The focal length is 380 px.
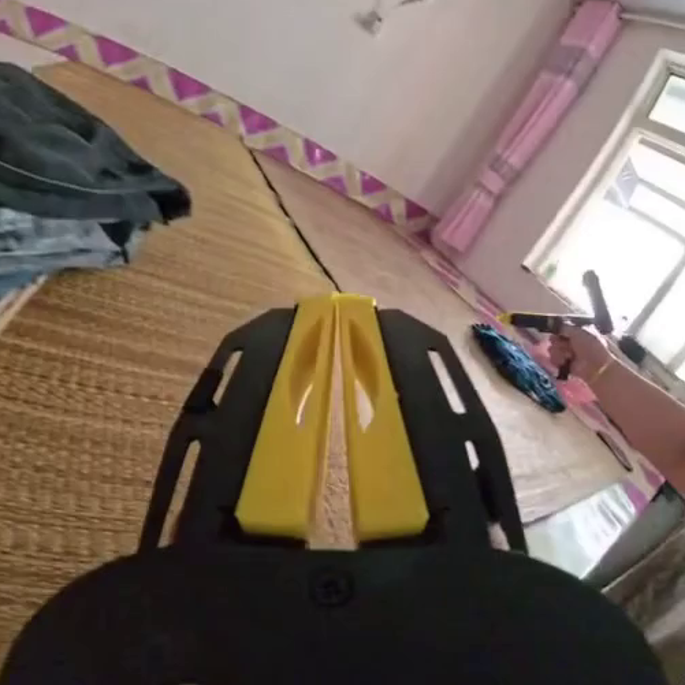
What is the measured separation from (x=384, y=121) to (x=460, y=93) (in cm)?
60.5

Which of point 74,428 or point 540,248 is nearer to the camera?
point 74,428

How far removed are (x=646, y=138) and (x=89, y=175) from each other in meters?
2.957

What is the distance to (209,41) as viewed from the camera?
1527 mm

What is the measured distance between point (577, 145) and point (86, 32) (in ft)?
9.877

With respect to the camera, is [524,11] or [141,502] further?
[524,11]

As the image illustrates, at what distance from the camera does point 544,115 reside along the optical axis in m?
2.107

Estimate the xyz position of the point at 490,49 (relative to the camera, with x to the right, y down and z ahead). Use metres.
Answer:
(1.036, -1.978, 2.016)

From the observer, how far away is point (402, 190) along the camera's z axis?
2.598 metres

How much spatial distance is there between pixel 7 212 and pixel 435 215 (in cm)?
292.3

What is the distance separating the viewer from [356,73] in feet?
6.285

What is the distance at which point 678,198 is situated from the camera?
5.402ft

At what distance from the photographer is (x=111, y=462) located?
26.4cm

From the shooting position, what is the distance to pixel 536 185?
226.8 cm

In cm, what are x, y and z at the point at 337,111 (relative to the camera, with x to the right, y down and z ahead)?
(-3.3, -139.7, 204.8)

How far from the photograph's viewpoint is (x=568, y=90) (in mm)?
2012

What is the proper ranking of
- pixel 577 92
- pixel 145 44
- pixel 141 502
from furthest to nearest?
1. pixel 577 92
2. pixel 145 44
3. pixel 141 502

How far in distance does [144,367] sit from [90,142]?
0.279 metres

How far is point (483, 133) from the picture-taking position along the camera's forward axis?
2459 mm

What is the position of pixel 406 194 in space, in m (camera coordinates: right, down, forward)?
(0.475, -1.072, 2.625)

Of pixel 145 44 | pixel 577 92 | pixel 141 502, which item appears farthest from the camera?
pixel 577 92

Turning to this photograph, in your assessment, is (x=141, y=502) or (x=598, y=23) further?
(x=598, y=23)

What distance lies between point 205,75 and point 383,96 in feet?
3.611
